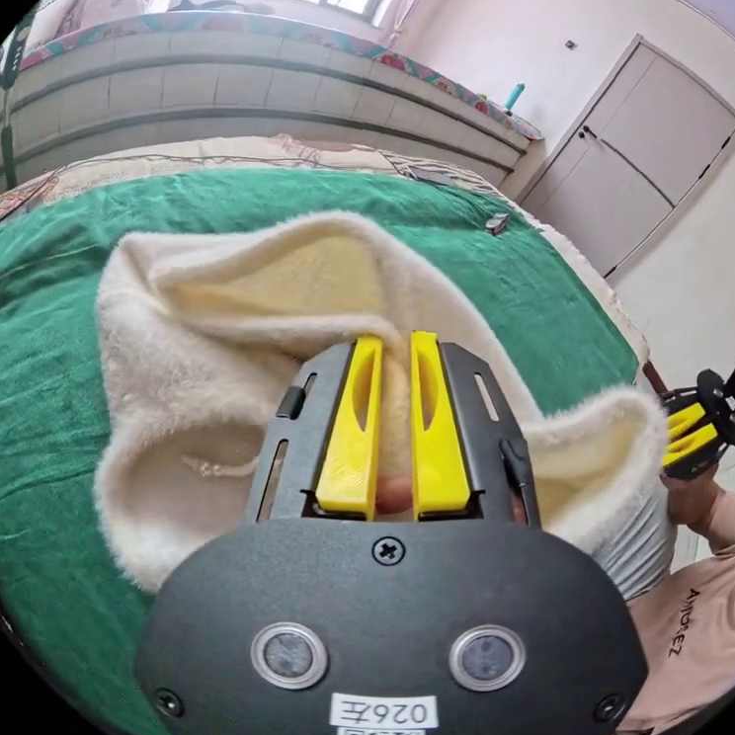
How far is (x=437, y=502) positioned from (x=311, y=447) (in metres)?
0.037

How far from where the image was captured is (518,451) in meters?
0.072

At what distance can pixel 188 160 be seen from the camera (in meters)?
0.395

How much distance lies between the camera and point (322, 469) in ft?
0.241

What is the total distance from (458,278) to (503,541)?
1.573 feet

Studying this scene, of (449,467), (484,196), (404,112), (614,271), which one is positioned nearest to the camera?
(449,467)

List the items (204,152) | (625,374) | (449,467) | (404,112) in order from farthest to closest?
1. (404,112)
2. (625,374)
3. (204,152)
4. (449,467)

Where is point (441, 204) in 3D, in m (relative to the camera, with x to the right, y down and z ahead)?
(0.171, -0.391, 0.575)

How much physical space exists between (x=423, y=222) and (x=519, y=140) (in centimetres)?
216.9

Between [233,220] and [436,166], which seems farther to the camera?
[436,166]

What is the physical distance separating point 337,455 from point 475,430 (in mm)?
41

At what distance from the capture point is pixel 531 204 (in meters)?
1.902

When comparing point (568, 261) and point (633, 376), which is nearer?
point (633, 376)

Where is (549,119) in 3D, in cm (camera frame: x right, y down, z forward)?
(149.1, -207.7, 139.0)

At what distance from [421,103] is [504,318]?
147.1cm

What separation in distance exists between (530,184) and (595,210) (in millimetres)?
632

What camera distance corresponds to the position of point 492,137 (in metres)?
1.466

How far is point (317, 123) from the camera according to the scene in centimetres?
98.7

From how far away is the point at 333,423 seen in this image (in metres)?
0.085

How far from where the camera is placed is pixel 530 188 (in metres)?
1.845

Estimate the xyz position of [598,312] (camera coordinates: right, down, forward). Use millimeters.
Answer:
(709, -156, 656)

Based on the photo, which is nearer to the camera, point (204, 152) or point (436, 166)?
point (204, 152)

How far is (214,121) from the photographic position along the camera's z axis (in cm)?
75.7
